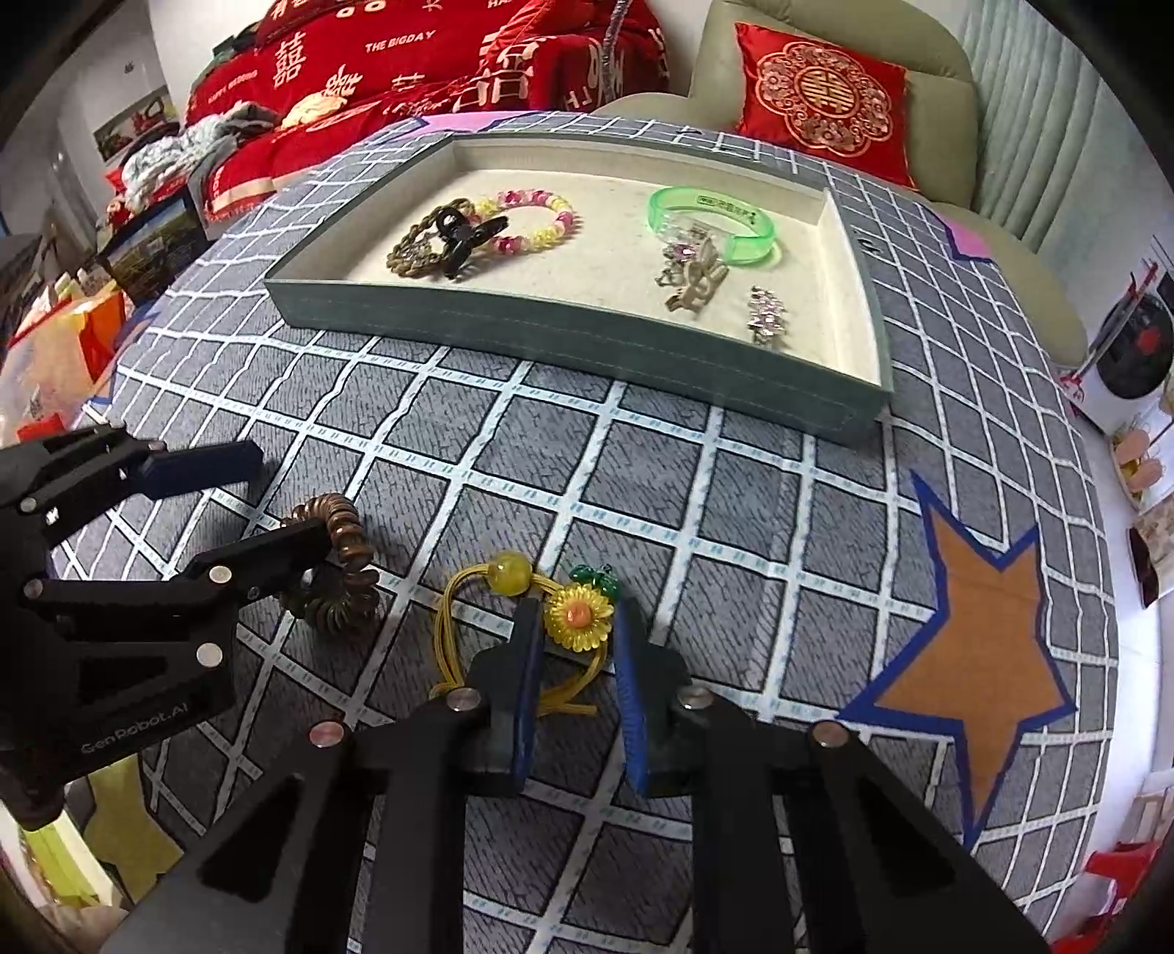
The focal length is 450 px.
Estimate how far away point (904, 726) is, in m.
0.11
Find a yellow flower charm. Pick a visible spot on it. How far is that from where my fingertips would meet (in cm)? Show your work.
Where the fingertips would meet: pixel (578, 625), depth ≈ 12.9 cm
Yellow flower charm: pixel (580, 610), depth ≈ 12.3 cm
Ahead = object depth − fingertip depth = 12.3 − 12.9 = -0.6 cm
Right of the fingertips ≈ 0.0 cm
Down from the fingertips ≈ -0.6 cm
Distance = √(ahead² + right² + down²) = √((-0.6)² + 0.0² + (-0.6)²) = 0.8 cm
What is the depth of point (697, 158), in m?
0.23
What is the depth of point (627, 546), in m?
0.14
